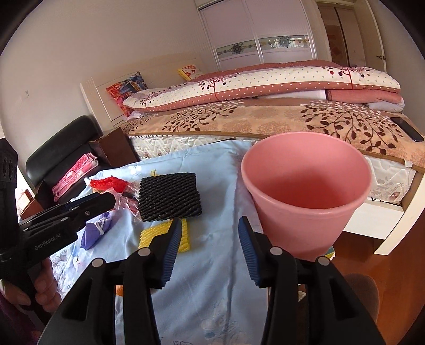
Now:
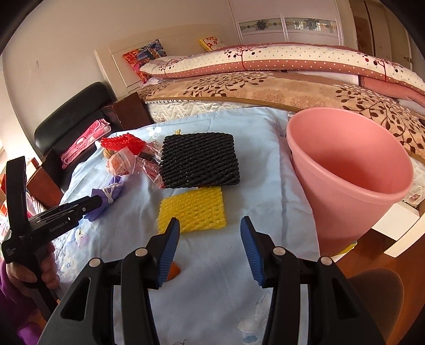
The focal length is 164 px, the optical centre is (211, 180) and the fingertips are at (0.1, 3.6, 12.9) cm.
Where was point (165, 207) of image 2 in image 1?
[144, 236]
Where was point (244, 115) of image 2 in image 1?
[211, 150]
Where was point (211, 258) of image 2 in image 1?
[179, 273]
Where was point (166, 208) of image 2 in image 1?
[145, 237]
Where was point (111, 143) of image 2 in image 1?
[99, 184]
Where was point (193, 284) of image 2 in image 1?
[167, 294]
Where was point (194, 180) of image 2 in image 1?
[165, 214]
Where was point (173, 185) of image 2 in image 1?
[149, 219]
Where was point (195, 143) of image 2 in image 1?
[165, 184]
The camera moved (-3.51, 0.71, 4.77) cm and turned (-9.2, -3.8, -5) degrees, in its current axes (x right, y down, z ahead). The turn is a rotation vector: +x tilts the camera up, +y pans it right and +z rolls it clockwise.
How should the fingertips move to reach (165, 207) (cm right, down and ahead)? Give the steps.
In image 1: (144, 236)
Lens distortion: too large to triangulate
Depth ≈ 19.5 cm
Right of the camera ≈ -5.7 cm
Down from the camera ≈ 3.3 cm
From the fingertips = (right, down, depth) - fingertips = (-5.7, 3.3, 19.5) - (0.1, 3.6, 12.9) = (-5.8, -0.3, 6.6) cm
Between the fingers? no
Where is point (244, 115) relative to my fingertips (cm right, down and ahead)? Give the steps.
In image 1: (211, 150)
Lens distortion: too large to triangulate
Depth ≈ 31.8 cm
Right of the camera ≈ 7.0 cm
Down from the camera ≈ -13.6 cm
From the fingertips = (right, down, depth) - fingertips = (7.0, -13.6, 31.8) - (0.1, 3.6, 12.9) = (6.9, -17.2, 18.9) cm
Between the fingers? no
